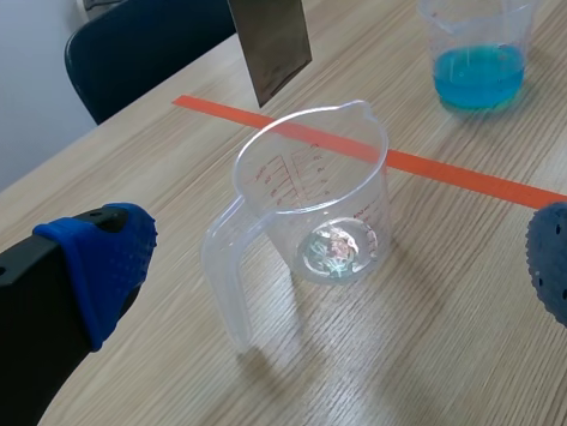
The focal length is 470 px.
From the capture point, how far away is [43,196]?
1.652 feet

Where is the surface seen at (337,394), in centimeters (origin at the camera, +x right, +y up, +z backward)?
(3.0, -10.0, -25.9)

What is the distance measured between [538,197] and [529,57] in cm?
19.6

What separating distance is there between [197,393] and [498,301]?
18.6 centimetres

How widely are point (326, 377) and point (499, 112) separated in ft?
0.883

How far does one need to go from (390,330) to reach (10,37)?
1.959 meters

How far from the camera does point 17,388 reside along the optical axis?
0.246ft

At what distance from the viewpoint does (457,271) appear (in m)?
0.292

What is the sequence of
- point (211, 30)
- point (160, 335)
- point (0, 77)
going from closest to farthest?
1. point (160, 335)
2. point (211, 30)
3. point (0, 77)

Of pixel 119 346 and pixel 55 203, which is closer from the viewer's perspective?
pixel 119 346

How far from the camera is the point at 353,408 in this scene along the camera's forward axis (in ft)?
0.823

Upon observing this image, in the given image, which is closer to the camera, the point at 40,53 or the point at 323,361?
the point at 323,361

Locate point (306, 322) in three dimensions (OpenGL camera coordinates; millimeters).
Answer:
(15, -69, -298)

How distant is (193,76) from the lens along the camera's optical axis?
62.0cm

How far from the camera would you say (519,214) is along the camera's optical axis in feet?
1.012

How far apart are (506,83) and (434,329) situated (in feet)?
0.752

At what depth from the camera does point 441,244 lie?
31.1 centimetres

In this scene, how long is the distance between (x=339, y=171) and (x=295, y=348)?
0.126 metres

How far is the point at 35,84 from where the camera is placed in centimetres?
179.0

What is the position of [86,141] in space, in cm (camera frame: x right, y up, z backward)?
(-23.4, 8.6, -56.9)

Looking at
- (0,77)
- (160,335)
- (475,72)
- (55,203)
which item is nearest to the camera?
(160,335)

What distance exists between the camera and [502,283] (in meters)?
0.277

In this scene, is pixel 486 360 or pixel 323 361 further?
pixel 323 361
